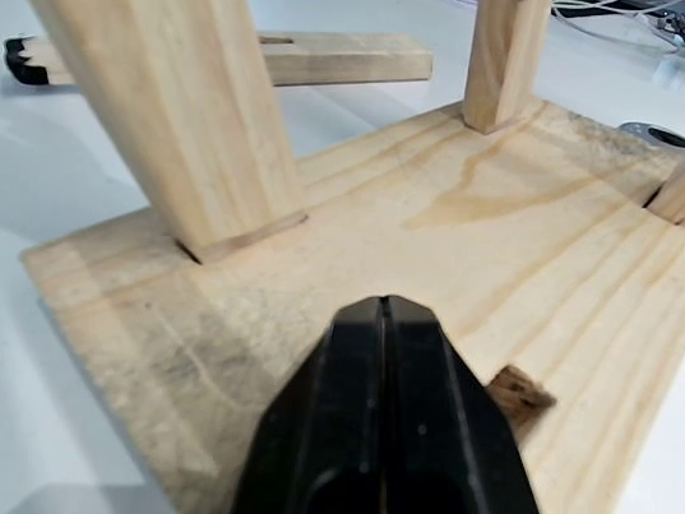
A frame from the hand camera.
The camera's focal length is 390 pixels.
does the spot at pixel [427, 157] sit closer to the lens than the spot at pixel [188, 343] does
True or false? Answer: False.
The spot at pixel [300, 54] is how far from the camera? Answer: Roughly 277 millimetres.
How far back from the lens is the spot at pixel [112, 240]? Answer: About 119 millimetres from the camera.
